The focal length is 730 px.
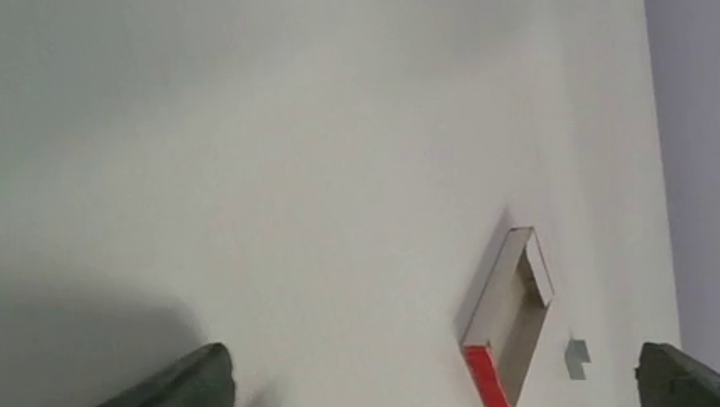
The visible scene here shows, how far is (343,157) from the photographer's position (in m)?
0.200

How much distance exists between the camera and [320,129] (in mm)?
192

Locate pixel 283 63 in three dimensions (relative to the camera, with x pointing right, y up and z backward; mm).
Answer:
(-18, 33, -182)

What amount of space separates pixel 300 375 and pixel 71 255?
0.067 metres

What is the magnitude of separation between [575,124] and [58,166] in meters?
0.304

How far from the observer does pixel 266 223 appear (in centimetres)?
17.2

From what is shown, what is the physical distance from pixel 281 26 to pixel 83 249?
0.077m

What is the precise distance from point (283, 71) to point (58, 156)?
6.6 cm

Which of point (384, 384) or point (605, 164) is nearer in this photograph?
point (384, 384)

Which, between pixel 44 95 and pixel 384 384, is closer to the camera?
pixel 44 95

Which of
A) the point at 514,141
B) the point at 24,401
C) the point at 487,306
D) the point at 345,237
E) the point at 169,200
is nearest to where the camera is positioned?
the point at 24,401

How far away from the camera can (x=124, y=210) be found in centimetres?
14.0

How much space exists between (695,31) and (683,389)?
55.1 cm

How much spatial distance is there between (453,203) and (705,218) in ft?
1.551

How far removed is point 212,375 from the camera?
0.135 m

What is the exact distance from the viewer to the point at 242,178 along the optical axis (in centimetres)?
16.6

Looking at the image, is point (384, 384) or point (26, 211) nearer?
point (26, 211)

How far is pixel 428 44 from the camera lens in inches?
9.72

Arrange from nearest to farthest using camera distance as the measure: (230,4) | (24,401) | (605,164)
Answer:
1. (24,401)
2. (230,4)
3. (605,164)

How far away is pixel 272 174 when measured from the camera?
17.5cm

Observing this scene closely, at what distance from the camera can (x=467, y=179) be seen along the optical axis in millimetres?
265

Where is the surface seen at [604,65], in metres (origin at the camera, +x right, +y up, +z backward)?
(0.149, 0.084, -0.440)

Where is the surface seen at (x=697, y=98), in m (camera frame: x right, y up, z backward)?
(0.288, 0.090, -0.604)
